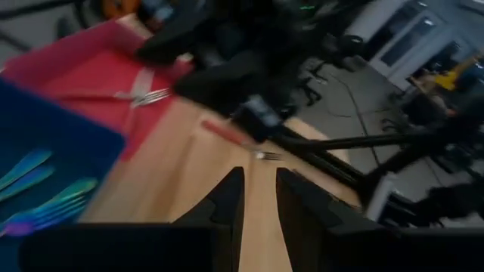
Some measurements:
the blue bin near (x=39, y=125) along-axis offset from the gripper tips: 8 inches
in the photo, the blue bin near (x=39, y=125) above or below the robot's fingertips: Above
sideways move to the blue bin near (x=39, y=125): Left: 11 inches
